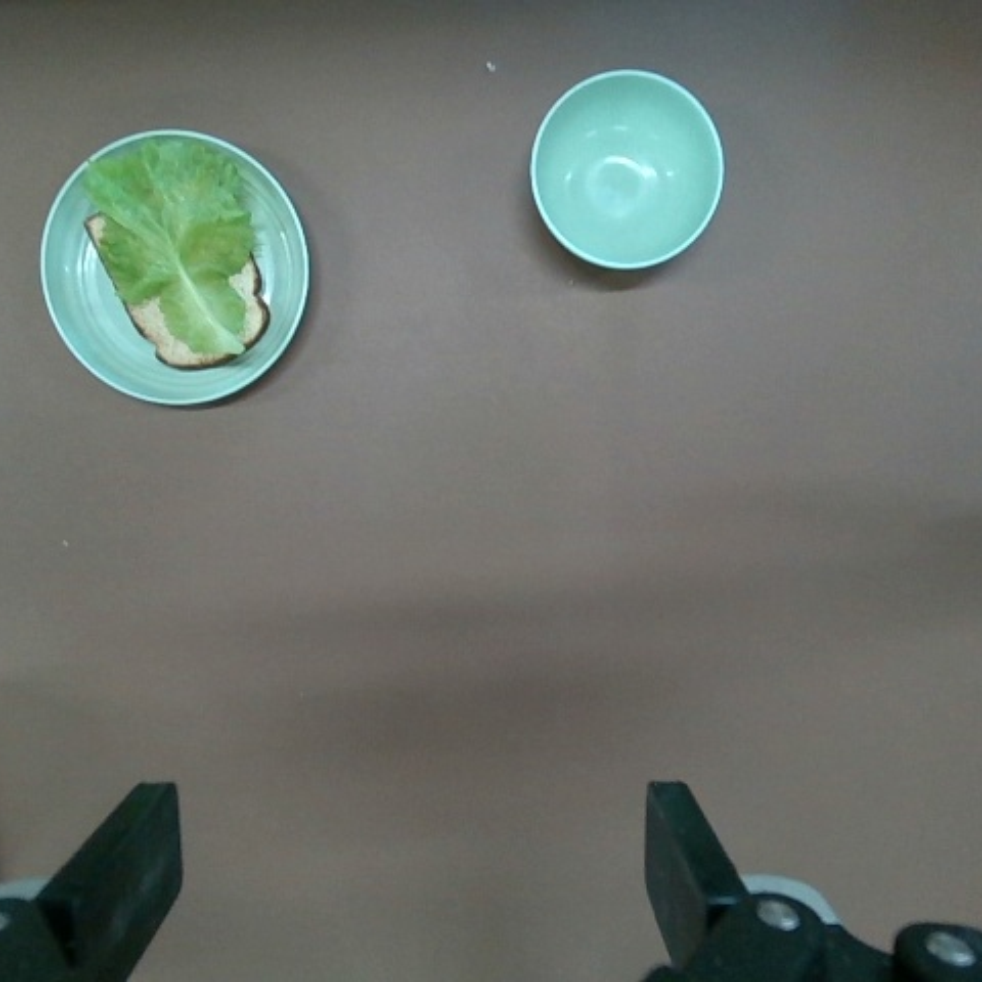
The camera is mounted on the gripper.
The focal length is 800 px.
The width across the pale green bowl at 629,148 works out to 0.14 m.
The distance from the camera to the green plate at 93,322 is 0.60 m.
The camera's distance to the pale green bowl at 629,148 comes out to 0.58 m.
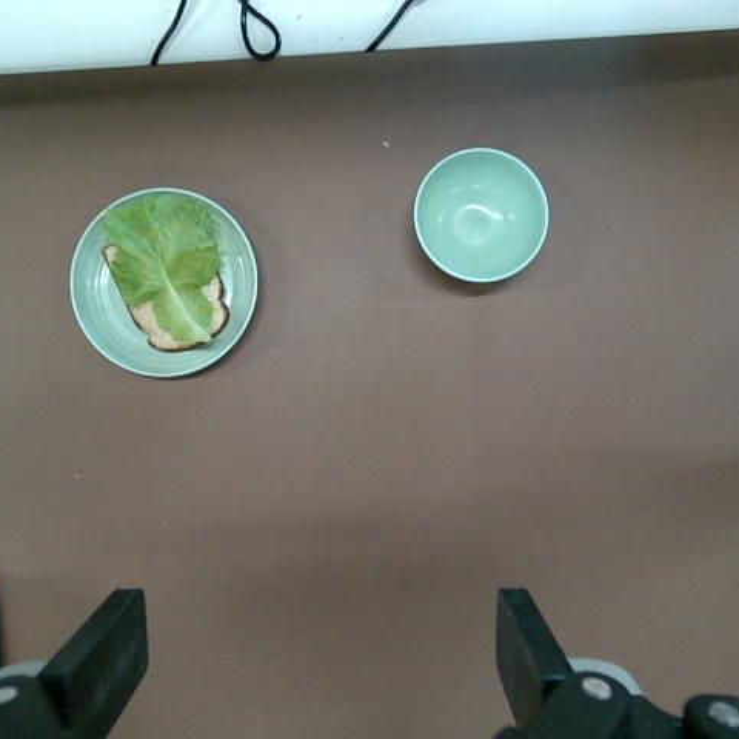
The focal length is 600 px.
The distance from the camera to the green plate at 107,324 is 0.64 m.
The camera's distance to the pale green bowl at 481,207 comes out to 0.63 m.
